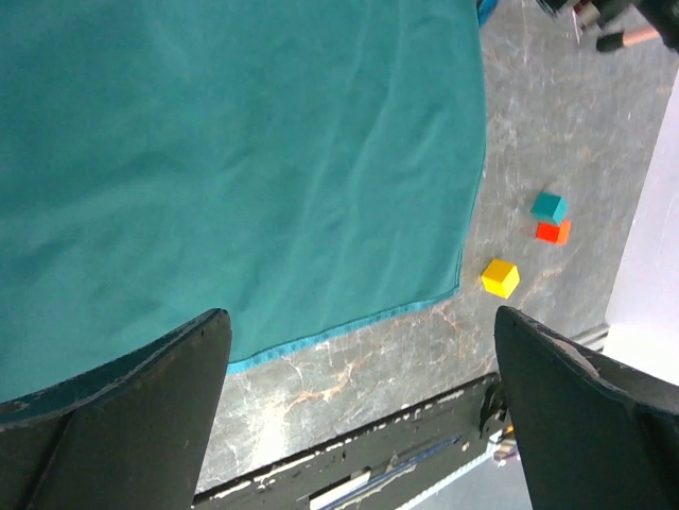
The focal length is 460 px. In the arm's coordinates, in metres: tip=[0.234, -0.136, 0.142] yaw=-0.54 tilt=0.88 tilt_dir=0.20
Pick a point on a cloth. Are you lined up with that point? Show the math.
Cloth: pixel (185, 156)
Spot straight below the gripper: (192, 229)
Gap right in the picture ≈ 0.000 m
Gap up in the picture ≈ 0.039 m
Picture right, in the arm's axes = (cos(yaw), sin(yaw)) = (cos(-0.54), sin(-0.54)) = (0.858, -0.514)
Picture up, in the arm's axes = (-sin(yaw), cos(yaw)) = (0.514, 0.858)
Move = gap right · picture right + gap up · picture up = 0.000 · (0.858, -0.514) + 0.039 · (0.514, 0.858) = (0.020, 0.033) m
Goal = tip + move = (0.234, -0.136) + (0.020, 0.033) = (0.254, -0.103) m
Length of the move = √(0.020² + 0.033²) = 0.039 m
Lined up (within 0.02 m)? 0.039 ≥ 0.02, so no
